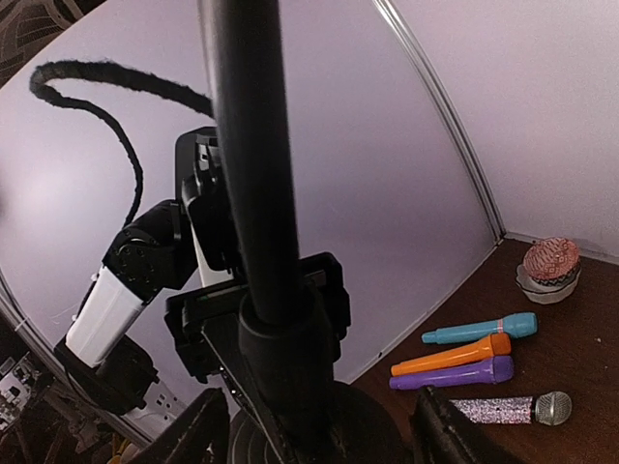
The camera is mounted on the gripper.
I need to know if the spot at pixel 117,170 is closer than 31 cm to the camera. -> no
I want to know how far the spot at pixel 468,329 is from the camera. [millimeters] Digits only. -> 553
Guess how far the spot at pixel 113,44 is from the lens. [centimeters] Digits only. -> 46.2
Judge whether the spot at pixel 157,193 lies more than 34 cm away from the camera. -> yes
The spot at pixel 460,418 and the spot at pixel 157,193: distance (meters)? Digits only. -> 0.576
